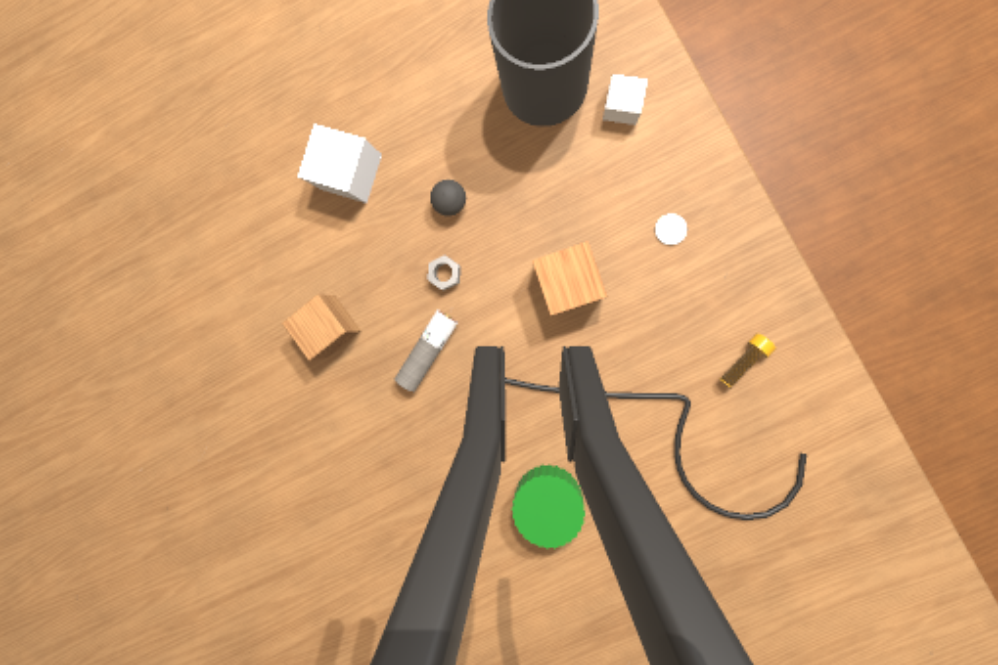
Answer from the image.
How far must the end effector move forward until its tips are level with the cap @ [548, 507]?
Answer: 14.7 centimeters
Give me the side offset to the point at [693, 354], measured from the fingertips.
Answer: 15.8 centimeters right
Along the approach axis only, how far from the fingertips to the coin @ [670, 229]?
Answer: 30.1 centimeters
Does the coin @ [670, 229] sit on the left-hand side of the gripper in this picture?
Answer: no
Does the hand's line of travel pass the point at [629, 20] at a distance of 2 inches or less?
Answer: no
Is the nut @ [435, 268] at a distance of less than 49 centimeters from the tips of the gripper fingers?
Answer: yes
